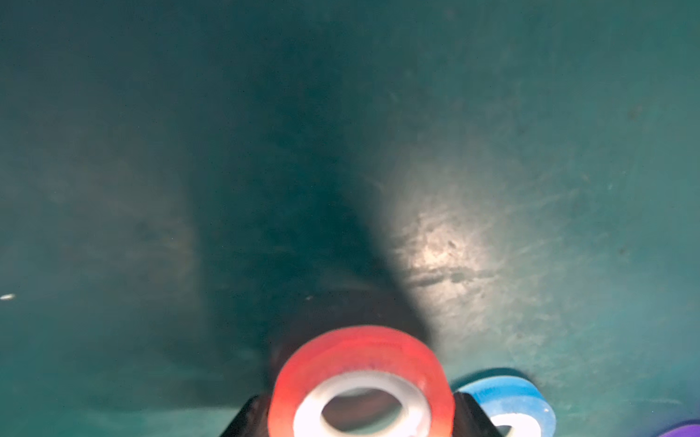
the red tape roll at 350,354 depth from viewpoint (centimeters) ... 8
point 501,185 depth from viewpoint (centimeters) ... 8
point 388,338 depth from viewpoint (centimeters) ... 9
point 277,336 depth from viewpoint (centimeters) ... 9
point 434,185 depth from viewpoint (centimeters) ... 8
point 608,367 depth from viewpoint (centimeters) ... 12
